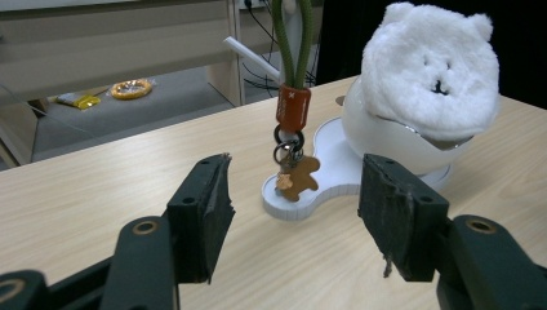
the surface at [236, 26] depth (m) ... 1.512
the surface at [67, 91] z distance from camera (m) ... 1.319
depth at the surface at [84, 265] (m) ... 0.241
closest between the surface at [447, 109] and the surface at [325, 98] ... surface at [447, 109]
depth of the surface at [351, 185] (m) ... 0.303
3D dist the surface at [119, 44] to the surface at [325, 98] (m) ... 1.224
